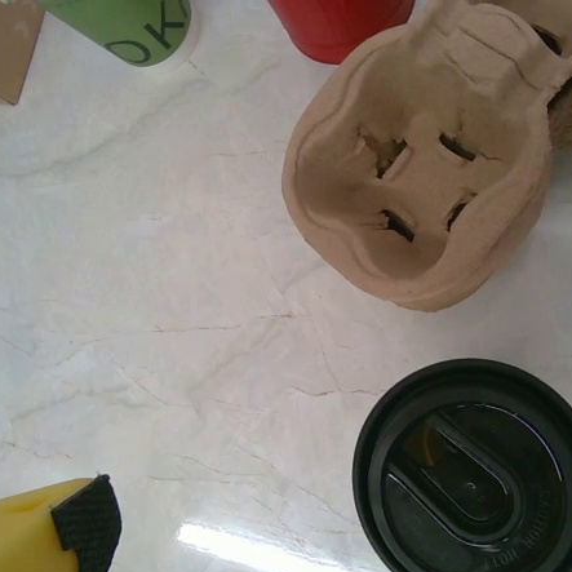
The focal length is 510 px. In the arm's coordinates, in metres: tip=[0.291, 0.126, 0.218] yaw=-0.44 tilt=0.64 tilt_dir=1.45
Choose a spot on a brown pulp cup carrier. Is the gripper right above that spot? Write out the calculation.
Brown pulp cup carrier: pixel (429, 168)
Spot straight below the gripper: (423, 445)
Gap right in the image ≈ 0.000 m
Gap up in the image ≈ 0.127 m
Image right, in the arm's axes = (cos(yaw), sin(yaw)) = (cos(-0.44), sin(-0.44)) = (0.905, -0.426)
Image up, in the arm's axes = (-sin(yaw), cos(yaw)) = (0.426, 0.905)
Move = gap right · image right + gap up · image up = 0.000 · (0.905, -0.426) + 0.127 · (0.426, 0.905) = (0.054, 0.115) m
Goal = tip + move = (0.291, 0.126) + (0.054, 0.115) = (0.345, 0.241) m
Length of the move = √(0.054² + 0.115²) = 0.127 m
Lined up (within 0.02 m)? 0.127 ≥ 0.02, so no
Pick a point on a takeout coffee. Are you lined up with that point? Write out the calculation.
Takeout coffee: pixel (478, 480)
Spot straight below the gripper: (423, 445)
Gap right in the image ≈ 0.019 m
Gap up in the image ≈ -0.011 m
Image right, in the arm's axes = (cos(yaw), sin(yaw)) = (cos(-0.44), sin(-0.44)) = (0.905, -0.426)
Image up, in the arm's axes = (-sin(yaw), cos(yaw)) = (0.426, 0.905)
Move = gap right · image right + gap up · image up = 0.019 · (0.905, -0.426) + (-0.011) · (0.426, 0.905) = (0.013, -0.018) m
Goal = tip + move = (0.291, 0.126) + (0.013, -0.018) = (0.304, 0.108) m
Length of the move = √(0.013² + (-0.018)²) = 0.022 m
Lined up (within 0.02 m)? 0.022 ≥ 0.02, so no
